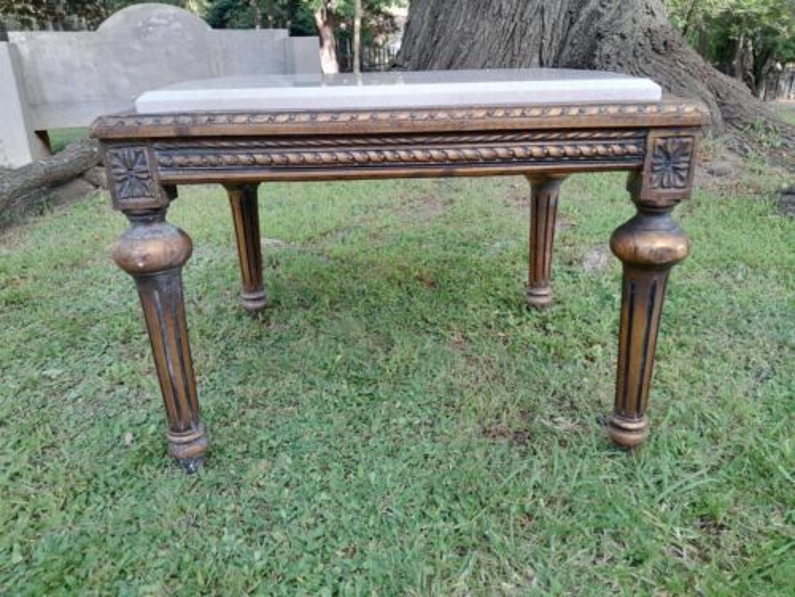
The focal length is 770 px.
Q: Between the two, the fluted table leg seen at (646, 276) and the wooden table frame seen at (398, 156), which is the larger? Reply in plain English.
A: The bigger of the two, the fluted table leg seen at (646, 276) or the wooden table frame seen at (398, 156), is the wooden table frame.
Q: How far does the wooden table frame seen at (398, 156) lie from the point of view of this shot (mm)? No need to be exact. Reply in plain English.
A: The distance from the camera to the wooden table frame seen at (398, 156) is 867 mm.
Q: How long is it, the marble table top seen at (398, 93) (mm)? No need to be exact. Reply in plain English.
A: A ruler laid along the marble table top seen at (398, 93) would read about 585 mm.
